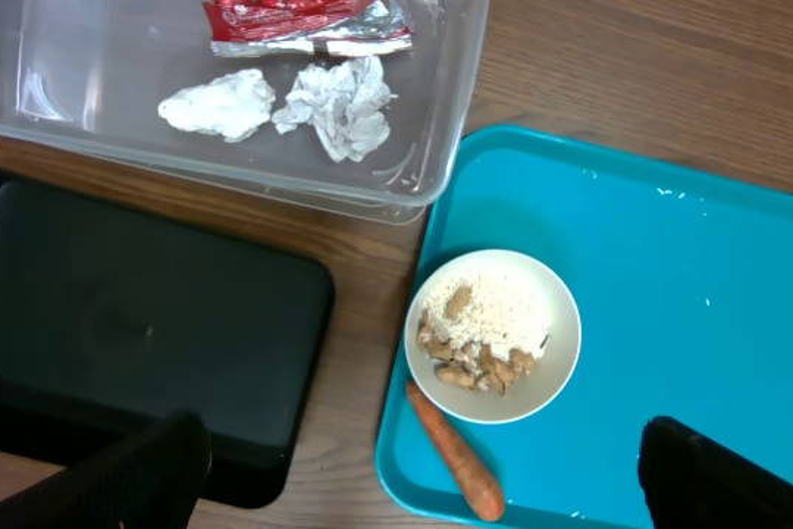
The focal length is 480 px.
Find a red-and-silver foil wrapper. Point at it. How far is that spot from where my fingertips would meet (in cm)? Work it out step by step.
Where the fingertips would meet: at (421, 434), depth ≈ 9.5 cm
Red-and-silver foil wrapper: at (344, 28), depth ≈ 30.3 cm
Forward = object depth − fingertip depth = 30.3 − 9.5 = 20.8 cm
Right of the fingertips ≈ -5.1 cm
Down from the fingertips ≈ -18.5 cm
Total distance = √(forward² + right² + down²) = √(20.8² + (-5.1)² + (-18.5)²) = 28.3 cm
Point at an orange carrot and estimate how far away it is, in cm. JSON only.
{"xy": [478, 484], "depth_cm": 35.2}
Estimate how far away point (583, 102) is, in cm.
35.5
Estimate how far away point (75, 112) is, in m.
0.336
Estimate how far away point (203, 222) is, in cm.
35.1
